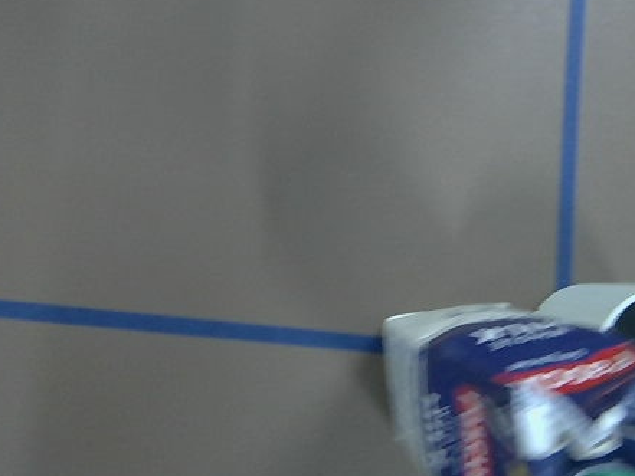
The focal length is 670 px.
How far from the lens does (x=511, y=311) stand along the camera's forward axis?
1.336 feet

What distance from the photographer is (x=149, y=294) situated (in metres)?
0.399

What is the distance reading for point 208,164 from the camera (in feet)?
1.329

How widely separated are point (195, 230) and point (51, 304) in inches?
3.52

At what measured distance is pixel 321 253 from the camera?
40.6cm

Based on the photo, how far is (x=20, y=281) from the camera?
0.396 meters

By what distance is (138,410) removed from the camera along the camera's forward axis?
0.395 m

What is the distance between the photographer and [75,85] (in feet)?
1.325

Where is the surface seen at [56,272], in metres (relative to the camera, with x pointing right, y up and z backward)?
(-0.148, -0.019, -0.397)

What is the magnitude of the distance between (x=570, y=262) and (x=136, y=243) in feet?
0.874

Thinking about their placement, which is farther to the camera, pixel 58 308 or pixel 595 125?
pixel 595 125

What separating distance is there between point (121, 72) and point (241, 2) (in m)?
0.084

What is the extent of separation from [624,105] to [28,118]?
0.370 metres

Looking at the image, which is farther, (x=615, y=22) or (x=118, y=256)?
(x=615, y=22)

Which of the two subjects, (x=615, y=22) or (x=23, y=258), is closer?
(x=23, y=258)

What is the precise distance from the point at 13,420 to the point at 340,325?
18.9 cm

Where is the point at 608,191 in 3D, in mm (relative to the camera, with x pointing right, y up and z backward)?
(188, 30, -419)

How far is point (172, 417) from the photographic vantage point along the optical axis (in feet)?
1.297

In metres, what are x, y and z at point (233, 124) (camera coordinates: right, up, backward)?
(-0.050, 0.069, -0.408)

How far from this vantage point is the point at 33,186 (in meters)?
0.399

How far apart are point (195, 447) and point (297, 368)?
0.072 meters
